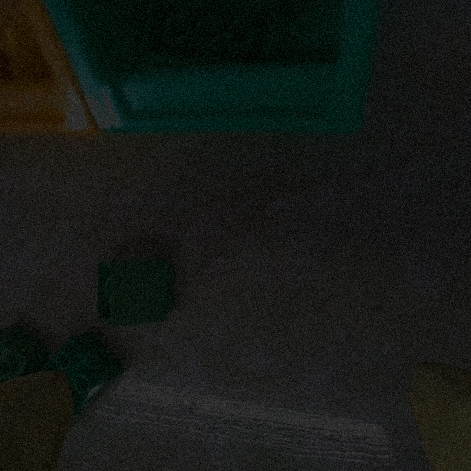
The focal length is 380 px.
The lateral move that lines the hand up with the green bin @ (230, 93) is 0.1 in to the left.
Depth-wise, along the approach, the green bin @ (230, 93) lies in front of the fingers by 4.0 in.
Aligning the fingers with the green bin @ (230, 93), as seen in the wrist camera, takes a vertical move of 2.3 in up.
